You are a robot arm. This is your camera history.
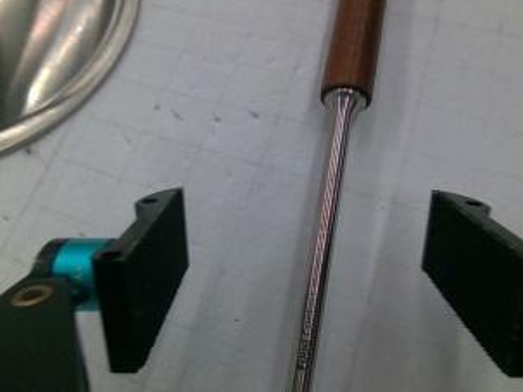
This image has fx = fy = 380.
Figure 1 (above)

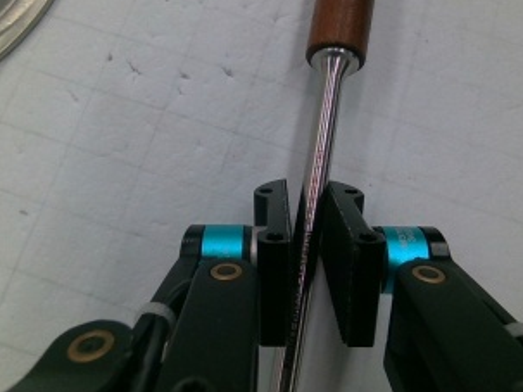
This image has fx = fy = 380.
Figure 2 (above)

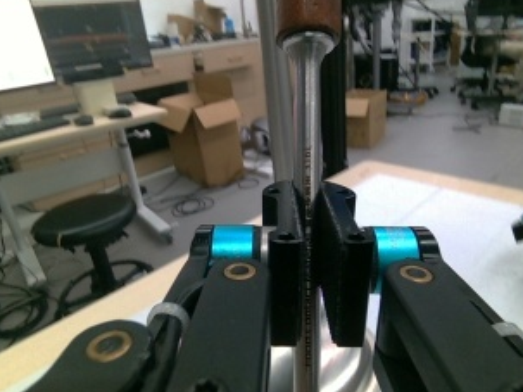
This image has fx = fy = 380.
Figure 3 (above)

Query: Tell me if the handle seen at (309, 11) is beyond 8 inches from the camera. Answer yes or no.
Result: no
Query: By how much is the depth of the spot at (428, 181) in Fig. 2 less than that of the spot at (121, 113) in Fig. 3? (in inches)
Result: 58.2 inches
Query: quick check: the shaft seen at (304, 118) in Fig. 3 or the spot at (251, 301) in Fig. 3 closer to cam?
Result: the spot at (251, 301) in Fig. 3
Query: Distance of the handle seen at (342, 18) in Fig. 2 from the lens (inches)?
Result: approx. 3.7 inches
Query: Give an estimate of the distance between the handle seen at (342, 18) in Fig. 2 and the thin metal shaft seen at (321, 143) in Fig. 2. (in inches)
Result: approx. 1.3 inches
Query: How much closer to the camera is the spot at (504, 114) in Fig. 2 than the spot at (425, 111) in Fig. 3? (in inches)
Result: 141.6 inches
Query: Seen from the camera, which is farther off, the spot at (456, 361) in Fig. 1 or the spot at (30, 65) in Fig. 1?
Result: the spot at (30, 65) in Fig. 1
